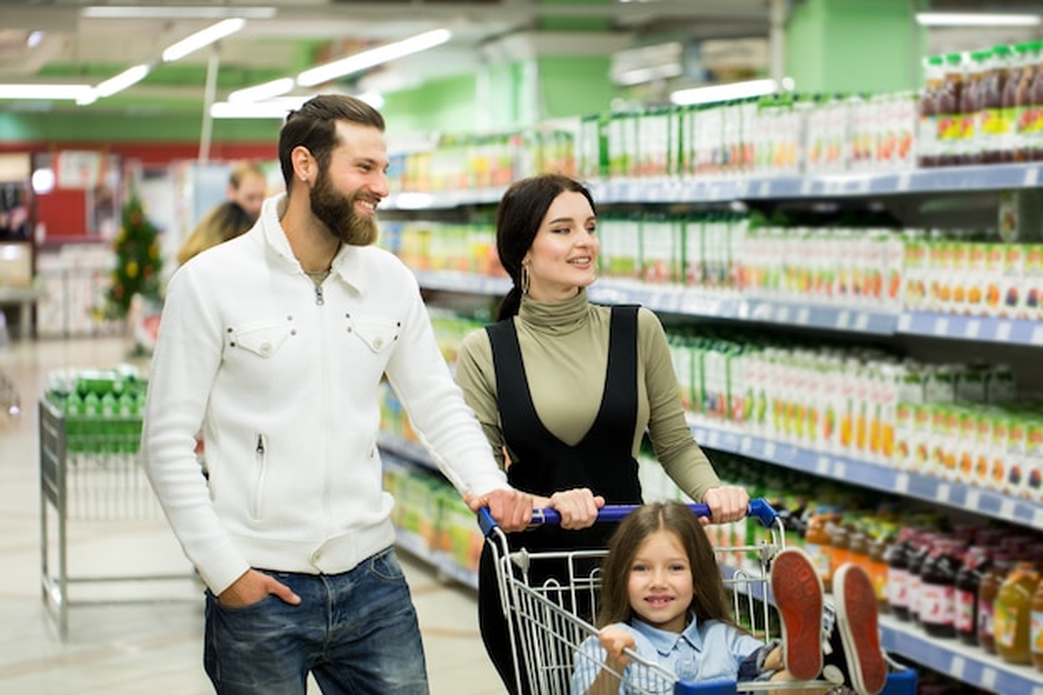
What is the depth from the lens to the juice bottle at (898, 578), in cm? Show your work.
Edges: (904, 527), (896, 615)
Physical size parallel to the image plane ≈ 26.1 cm
Size in pixels = √((904 − 896)² + (615 − 527)²) = 88 px
Focal length ≈ 1640 px
Depth = focal length × physical size ÷ size in pixels = 1640 × 26.1 ÷ 88 = 486.4 cm
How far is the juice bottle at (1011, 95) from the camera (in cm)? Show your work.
Edges: (1015, 44), (1006, 161)
Physical size parallel to the image plane ≈ 31.6 cm
Size in pixels = √((1015 − 1006)² + (161 − 44)²) = 117 px
Depth = focal length × physical size ÷ size in pixels = 1640 × 31.6 ÷ 117 = 442.9 cm
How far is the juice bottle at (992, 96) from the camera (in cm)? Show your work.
Edges: (995, 46), (986, 162)
Physical size parallel to the image plane ≈ 31.8 cm
Size in pixels = √((995 − 986)² + (162 − 46)²) = 116 px
Depth = focal length × physical size ÷ size in pixels = 1640 × 31.8 ÷ 116 = 449.6 cm
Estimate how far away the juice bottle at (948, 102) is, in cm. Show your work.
Edges: (953, 53), (944, 165)
Physical size parallel to the image plane ≈ 31.8 cm
Size in pixels = √((953 − 944)² + (165 − 53)²) = 112 px
Depth = focal length × physical size ÷ size in pixels = 1640 × 31.8 ÷ 112 = 465.6 cm
